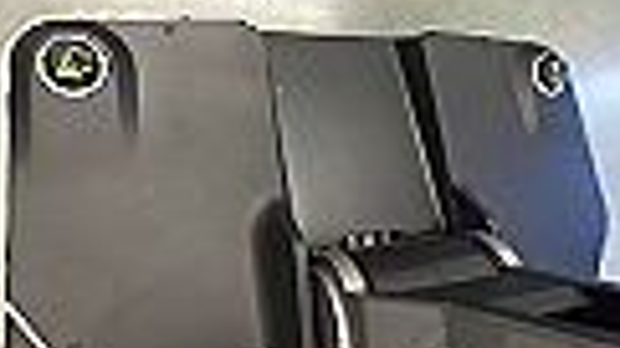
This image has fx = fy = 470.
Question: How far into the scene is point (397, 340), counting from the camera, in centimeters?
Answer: 32.9 cm

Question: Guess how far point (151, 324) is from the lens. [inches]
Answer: 15.5 in

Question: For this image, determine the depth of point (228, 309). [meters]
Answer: 0.408 m

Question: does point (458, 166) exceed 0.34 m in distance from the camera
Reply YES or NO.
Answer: YES

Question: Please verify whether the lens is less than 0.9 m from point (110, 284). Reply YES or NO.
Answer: YES

